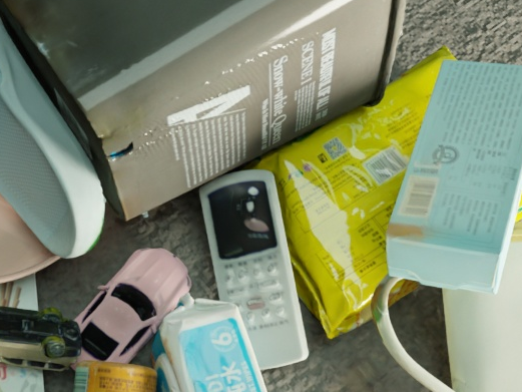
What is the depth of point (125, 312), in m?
0.680
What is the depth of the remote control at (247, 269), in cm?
69.3
